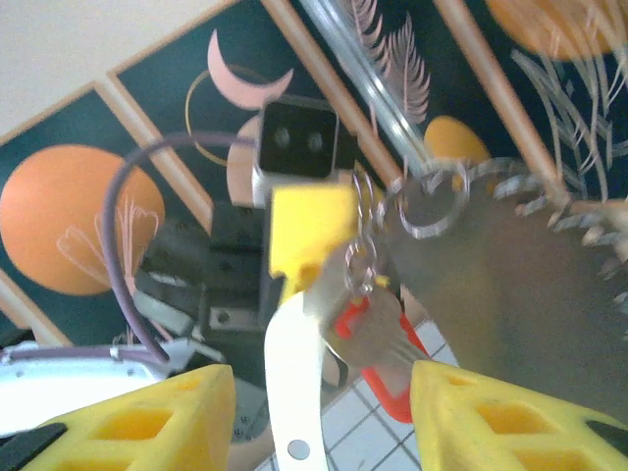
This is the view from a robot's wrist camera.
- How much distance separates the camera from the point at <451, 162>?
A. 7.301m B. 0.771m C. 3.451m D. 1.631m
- B.
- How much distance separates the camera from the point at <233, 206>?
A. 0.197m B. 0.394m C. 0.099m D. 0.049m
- A.
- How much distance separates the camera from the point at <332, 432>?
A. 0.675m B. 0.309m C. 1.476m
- A.
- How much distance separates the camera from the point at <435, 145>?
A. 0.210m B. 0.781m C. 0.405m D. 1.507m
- B.
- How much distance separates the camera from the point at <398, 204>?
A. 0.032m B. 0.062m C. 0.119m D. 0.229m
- C.
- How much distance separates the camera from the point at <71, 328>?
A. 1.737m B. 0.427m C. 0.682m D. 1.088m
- C.
